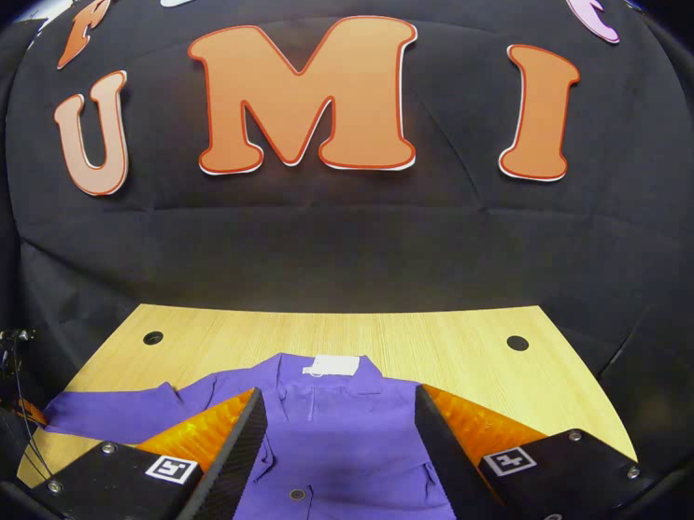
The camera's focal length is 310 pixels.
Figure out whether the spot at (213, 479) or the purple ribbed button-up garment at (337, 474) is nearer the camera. The spot at (213, 479).
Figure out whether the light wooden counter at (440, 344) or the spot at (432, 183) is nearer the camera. The spot at (432, 183).
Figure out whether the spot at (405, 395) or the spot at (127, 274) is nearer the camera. The spot at (405, 395).
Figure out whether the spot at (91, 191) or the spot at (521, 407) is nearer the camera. The spot at (521, 407).
